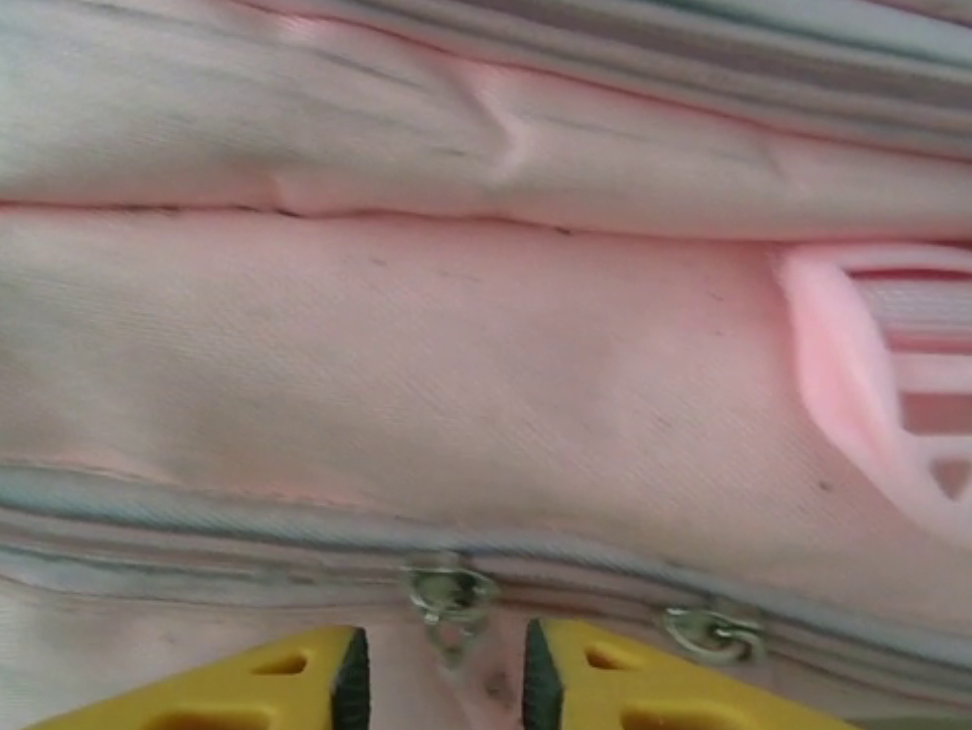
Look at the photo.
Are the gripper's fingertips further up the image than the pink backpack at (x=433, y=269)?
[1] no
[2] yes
[1] no
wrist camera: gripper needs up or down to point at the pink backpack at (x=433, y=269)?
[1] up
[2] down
[1] up
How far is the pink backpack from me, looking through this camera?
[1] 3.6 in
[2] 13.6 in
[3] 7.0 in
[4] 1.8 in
[1] 3.6 in
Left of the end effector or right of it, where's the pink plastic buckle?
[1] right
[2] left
[1] right
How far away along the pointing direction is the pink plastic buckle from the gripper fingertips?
0.7 in
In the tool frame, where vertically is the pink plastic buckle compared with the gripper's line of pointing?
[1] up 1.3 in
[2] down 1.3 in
[1] up 1.3 in
